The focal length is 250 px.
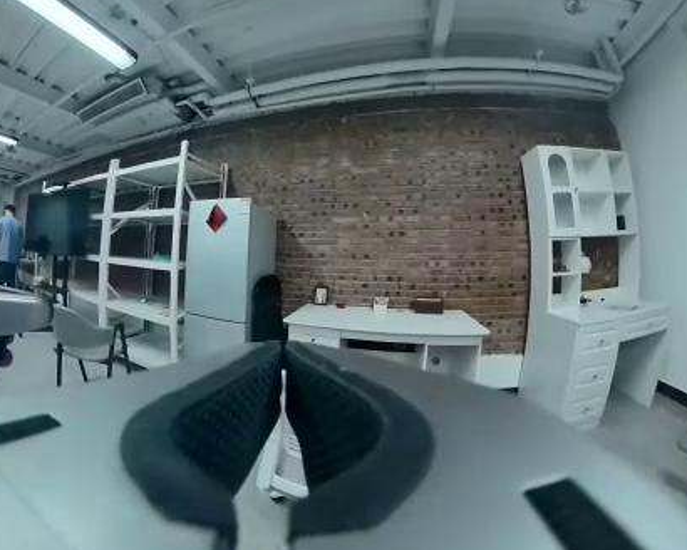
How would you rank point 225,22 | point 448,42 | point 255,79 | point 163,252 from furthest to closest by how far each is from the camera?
point 163,252 → point 255,79 → point 448,42 → point 225,22

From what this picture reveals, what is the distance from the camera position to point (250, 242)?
61.63 inches

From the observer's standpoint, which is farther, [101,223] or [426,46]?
[101,223]

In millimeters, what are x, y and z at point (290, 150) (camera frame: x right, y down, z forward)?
(-439, -1105, 2031)

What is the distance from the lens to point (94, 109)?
144.6 centimetres

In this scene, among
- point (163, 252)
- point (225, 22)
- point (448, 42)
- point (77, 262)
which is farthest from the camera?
point (77, 262)

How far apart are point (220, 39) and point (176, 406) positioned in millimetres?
2431

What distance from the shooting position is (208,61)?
4.713ft

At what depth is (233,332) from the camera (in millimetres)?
1581

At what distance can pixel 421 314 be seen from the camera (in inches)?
72.68

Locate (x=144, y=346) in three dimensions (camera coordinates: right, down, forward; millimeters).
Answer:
(-1782, 761, 1919)

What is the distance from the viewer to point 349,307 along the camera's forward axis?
2.03m

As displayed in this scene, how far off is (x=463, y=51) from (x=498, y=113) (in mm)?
611

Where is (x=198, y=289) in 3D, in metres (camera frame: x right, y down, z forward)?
(-0.985, 0.132, 1.577)

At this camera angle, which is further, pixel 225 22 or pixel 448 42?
pixel 448 42

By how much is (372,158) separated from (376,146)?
108 mm

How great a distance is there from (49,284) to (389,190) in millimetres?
3637

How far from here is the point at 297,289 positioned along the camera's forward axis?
83.93 inches

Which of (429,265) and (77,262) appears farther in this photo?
(77,262)

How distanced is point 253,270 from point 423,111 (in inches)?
74.33

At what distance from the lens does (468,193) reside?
1910 millimetres

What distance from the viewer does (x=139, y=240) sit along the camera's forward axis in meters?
2.22

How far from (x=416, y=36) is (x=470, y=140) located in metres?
0.95
